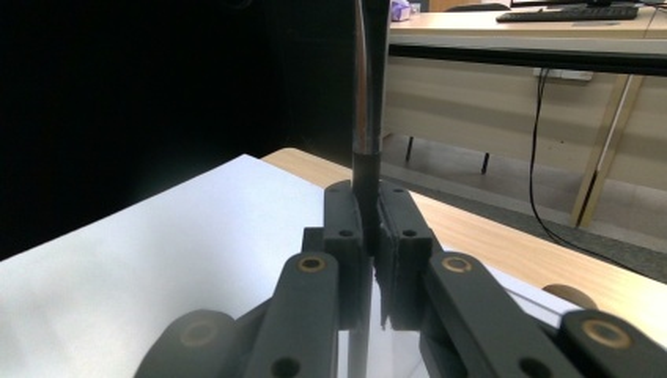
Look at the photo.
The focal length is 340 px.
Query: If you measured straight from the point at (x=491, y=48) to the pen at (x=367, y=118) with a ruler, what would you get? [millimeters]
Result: 993 mm.
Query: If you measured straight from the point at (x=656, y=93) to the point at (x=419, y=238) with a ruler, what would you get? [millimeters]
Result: 1368 mm.
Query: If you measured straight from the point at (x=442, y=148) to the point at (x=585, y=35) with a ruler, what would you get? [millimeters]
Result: 1094 mm.
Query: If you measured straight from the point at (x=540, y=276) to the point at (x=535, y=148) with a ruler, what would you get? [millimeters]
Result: 1107 mm.
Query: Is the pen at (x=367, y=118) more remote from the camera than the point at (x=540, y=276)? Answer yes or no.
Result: No.
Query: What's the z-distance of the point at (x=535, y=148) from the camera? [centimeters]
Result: 129.8 cm.
